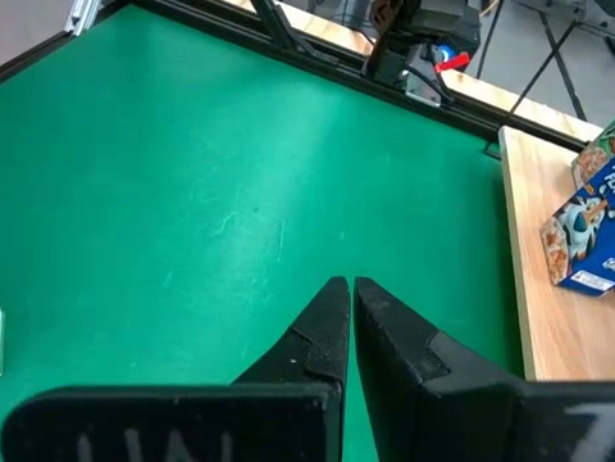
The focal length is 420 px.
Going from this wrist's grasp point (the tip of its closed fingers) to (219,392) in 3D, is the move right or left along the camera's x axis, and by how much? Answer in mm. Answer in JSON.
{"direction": "left", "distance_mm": 21}

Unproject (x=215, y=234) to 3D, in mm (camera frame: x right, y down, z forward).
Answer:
(-78, 3, 359)

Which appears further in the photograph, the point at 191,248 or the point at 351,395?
the point at 191,248

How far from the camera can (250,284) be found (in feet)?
1.099

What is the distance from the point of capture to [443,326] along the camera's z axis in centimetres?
35.3

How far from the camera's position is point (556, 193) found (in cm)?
44.5

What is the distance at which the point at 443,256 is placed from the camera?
407 mm

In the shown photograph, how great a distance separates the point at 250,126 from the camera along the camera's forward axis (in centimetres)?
46.3

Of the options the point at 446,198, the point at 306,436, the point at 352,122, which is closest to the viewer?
the point at 306,436

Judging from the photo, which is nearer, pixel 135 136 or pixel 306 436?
pixel 306 436

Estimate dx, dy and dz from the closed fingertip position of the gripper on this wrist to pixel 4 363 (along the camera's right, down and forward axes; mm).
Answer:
(-199, 63, 149)

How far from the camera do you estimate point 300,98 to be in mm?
522

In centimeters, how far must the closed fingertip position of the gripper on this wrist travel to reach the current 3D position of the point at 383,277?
26.9

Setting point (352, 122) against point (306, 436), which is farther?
point (352, 122)

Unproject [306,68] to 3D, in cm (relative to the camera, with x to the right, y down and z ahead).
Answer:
(-0.1, -21.9, 56.3)

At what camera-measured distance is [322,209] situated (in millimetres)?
407

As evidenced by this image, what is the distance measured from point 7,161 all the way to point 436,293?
38.9cm

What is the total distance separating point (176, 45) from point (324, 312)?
0.541 meters

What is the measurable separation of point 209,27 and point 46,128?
0.272 metres

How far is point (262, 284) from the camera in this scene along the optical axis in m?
0.338

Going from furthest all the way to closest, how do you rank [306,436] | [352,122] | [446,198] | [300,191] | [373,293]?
1. [352,122]
2. [446,198]
3. [300,191]
4. [373,293]
5. [306,436]

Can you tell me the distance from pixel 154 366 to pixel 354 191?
25.4 centimetres

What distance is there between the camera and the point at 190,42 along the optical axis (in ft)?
1.782

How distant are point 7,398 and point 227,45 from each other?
1.551ft

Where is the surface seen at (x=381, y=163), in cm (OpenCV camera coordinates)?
(8.5, -7.7, 47.7)

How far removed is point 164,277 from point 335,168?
21.8 cm

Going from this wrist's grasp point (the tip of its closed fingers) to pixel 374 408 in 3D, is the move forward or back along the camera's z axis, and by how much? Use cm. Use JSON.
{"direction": "back", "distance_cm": 2.6}
